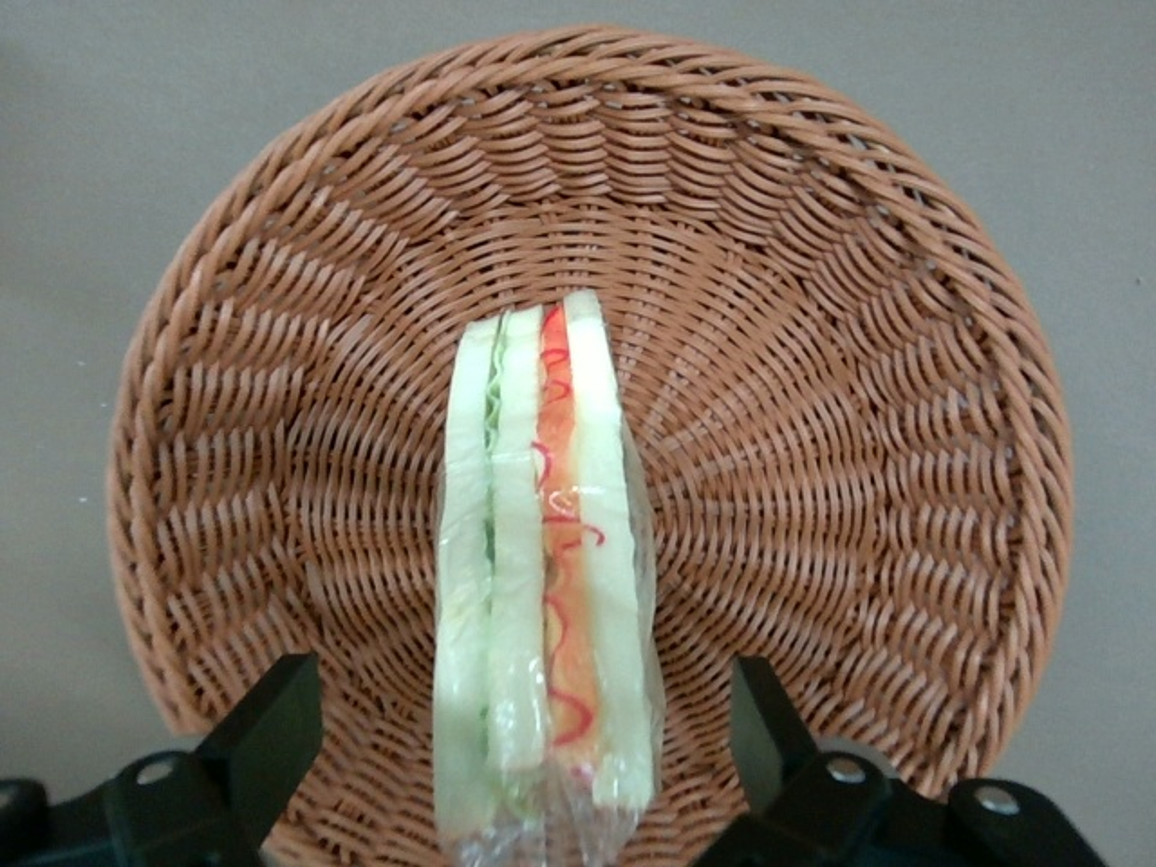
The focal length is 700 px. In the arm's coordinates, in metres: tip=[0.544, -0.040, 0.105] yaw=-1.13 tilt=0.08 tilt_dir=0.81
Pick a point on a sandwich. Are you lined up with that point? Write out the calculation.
Sandwich: at (540, 542)
Where the gripper would land: (530, 667)
Offset right in the picture ≈ 0.002 m
Offset up in the picture ≈ 0.028 m
Picture right, in the arm's axes = (cos(yaw), sin(yaw)) = (cos(-1.13), sin(-1.13)) = (0.427, -0.904)
Picture up, in the arm's axes = (-sin(yaw), cos(yaw)) = (0.904, 0.427)
Move = offset right · picture right + offset up · picture up = 0.002 · (0.427, -0.904) + 0.028 · (0.904, 0.427) = (0.026, 0.010) m
Target = tip + move = (0.544, -0.040) + (0.026, 0.010) = (0.570, -0.030) m
Length of the move = √(0.026² + 0.010²) = 0.028 m
Lined up (within 0.02 m)? 0.028 ≥ 0.02, so no
